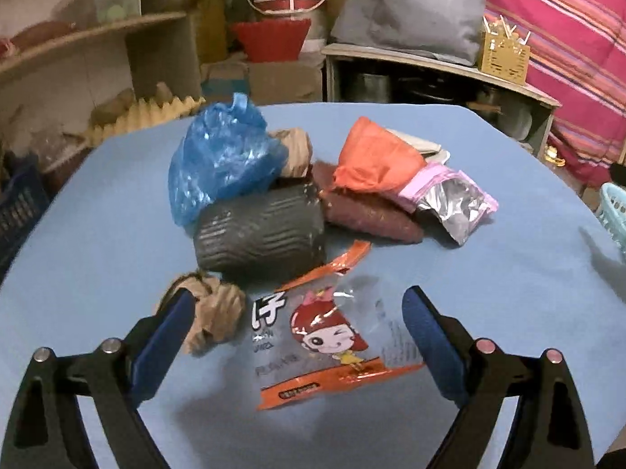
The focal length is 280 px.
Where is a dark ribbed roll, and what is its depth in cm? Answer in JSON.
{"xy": [259, 229], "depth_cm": 14.9}
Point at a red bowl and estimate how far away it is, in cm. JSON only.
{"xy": [271, 34], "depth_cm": 63.5}
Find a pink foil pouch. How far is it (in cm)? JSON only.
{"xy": [455, 198], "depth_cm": 18.2}
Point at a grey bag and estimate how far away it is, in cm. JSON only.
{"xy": [409, 10], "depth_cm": 61.2}
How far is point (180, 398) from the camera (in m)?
0.12
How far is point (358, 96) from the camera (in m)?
0.83
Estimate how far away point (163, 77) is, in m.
0.69
